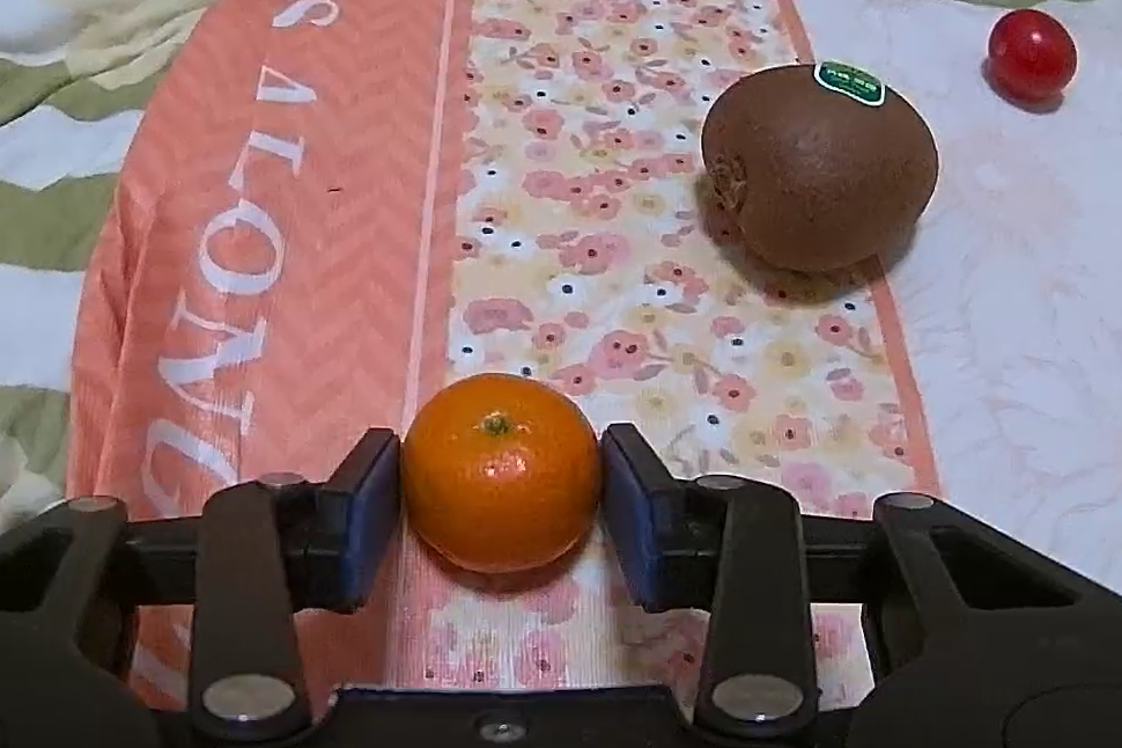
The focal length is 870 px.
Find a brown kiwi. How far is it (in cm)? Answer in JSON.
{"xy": [817, 160], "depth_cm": 18.1}
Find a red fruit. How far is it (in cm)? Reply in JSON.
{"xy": [1028, 44], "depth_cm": 23.8}
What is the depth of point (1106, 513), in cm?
16.1
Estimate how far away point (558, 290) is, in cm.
20.1
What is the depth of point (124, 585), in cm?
8.8
